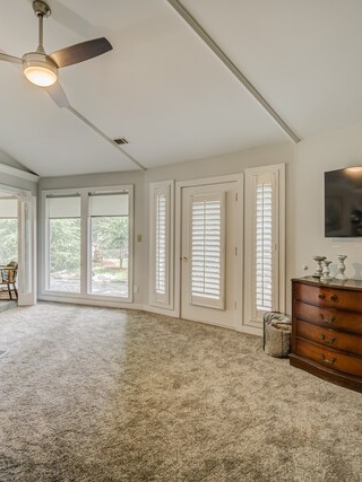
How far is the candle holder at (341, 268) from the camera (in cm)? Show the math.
Endpoints: (341, 254), (341, 279)
Real size ~ 25.4 cm
Apparent size = 279 - 254 = 25 px
Focal length ~ 300 px
Depth = focal length * real size / apparent size = 300 * 25.4 / 25 = 304.8 cm
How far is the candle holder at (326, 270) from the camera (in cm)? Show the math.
Endpoints: (328, 260), (326, 281)
Real size ~ 22.8 cm
Apparent size = sqrt((328 - 326)**2 + (281 - 260)**2) = 21 px
Depth = focal length * real size / apparent size = 300 * 22.8 / 21 = 325.7 cm
